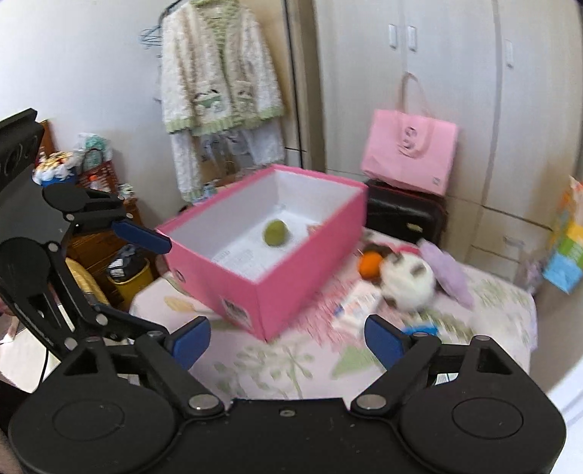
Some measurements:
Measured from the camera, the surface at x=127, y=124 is 54 inches away.
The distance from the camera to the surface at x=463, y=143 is 34 inches.
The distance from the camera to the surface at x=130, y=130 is 55 inches.
